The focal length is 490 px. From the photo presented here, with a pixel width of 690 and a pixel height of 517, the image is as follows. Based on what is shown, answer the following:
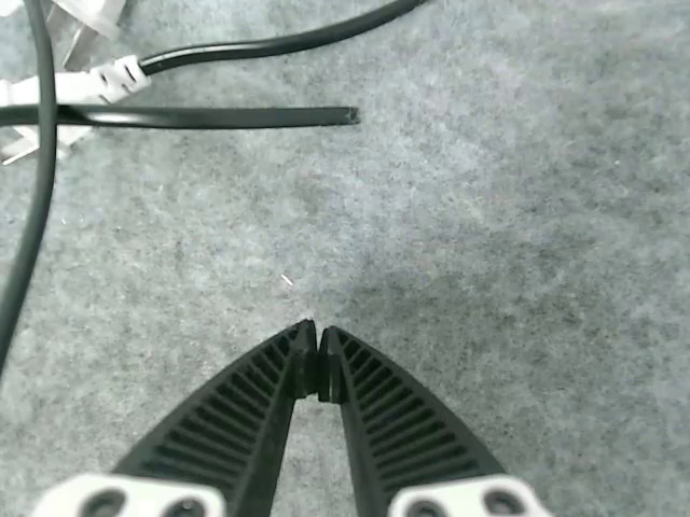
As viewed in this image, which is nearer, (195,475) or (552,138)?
(195,475)

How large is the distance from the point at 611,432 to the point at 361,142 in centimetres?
10.9

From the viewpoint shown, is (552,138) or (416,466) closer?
(416,466)

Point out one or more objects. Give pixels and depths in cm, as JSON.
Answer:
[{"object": "white buried plug", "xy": [92, 79], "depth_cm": 15.8}]

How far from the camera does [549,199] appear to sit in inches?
5.65

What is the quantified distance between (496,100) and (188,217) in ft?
0.336

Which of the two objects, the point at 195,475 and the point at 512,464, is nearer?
the point at 195,475

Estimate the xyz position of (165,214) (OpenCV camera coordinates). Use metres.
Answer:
(-0.056, -0.012, 0.159)

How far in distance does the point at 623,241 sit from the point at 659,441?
5.5cm

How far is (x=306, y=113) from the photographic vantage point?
155 millimetres

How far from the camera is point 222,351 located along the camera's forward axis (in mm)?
151

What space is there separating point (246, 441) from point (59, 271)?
0.353 feet

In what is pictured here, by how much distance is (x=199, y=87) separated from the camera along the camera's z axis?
0.532 ft

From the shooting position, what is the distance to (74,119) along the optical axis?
15.1 centimetres

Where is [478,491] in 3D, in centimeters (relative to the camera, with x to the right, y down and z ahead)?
(2.1, 3.6, 7.3)

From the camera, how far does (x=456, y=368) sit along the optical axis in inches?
5.58

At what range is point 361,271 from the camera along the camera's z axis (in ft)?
0.487

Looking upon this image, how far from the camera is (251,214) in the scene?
6.10 inches
